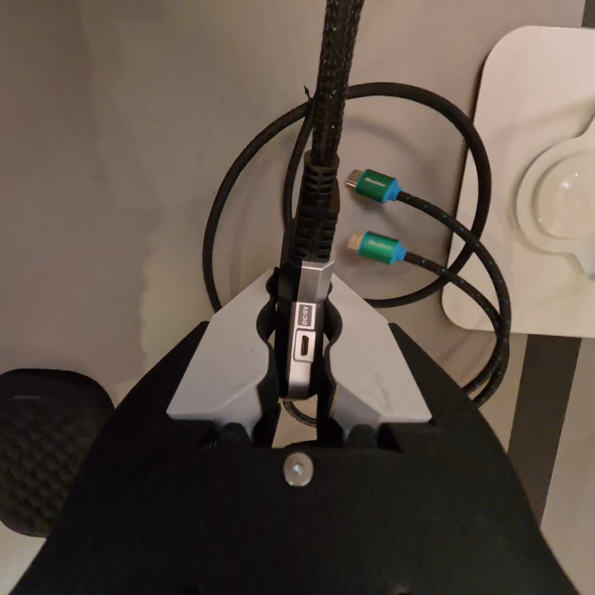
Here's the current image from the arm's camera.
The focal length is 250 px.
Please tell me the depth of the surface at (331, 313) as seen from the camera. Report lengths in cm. 10 centimetres
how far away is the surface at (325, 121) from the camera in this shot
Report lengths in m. 0.06 metres
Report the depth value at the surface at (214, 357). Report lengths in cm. 8 centimetres
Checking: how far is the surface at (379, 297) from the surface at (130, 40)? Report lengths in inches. 11 inches
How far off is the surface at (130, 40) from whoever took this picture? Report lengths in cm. 19 centimetres
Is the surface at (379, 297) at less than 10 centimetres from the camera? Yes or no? no
